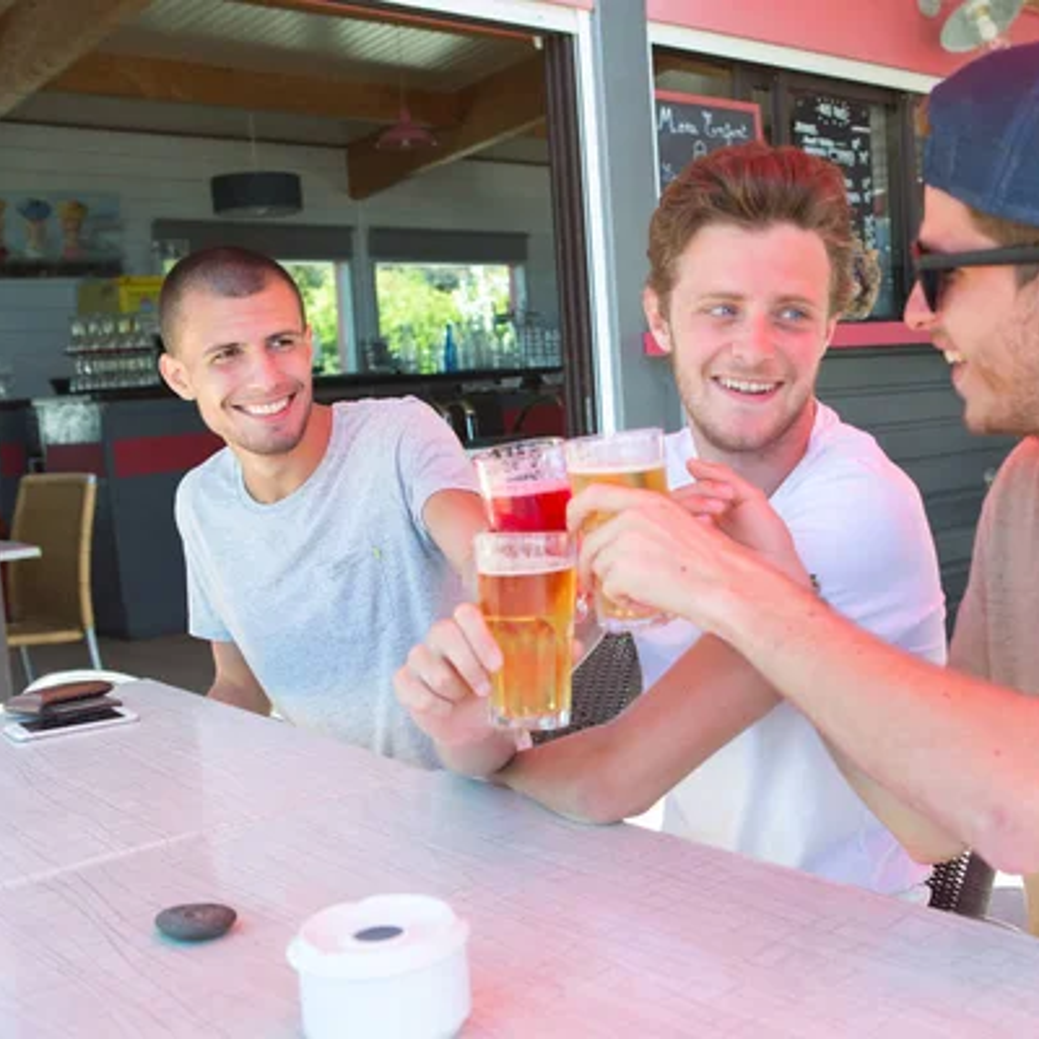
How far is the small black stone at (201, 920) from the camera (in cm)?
117.1
